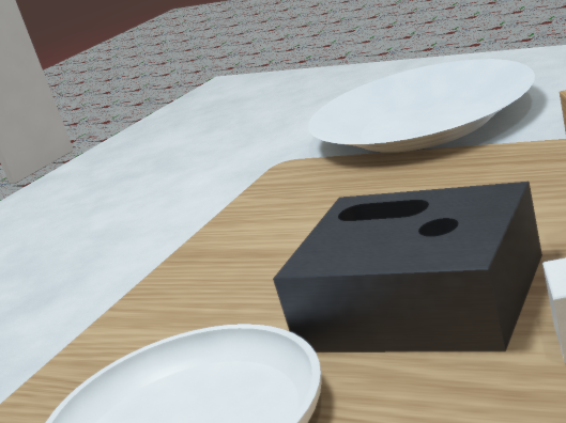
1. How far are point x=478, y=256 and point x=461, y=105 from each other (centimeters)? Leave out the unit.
36
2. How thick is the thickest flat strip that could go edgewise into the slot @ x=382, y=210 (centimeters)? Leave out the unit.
2
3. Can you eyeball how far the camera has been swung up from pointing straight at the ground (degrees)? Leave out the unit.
69
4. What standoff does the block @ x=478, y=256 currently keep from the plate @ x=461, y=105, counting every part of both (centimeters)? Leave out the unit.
14
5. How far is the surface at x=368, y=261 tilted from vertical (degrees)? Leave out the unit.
90
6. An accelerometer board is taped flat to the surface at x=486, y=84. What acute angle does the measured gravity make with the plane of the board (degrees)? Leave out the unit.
64
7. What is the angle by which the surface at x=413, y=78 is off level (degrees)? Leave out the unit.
29
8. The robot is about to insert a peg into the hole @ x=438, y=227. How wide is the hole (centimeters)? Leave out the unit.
2
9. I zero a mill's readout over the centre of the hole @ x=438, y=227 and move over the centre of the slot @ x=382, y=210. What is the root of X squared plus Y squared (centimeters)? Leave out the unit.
5
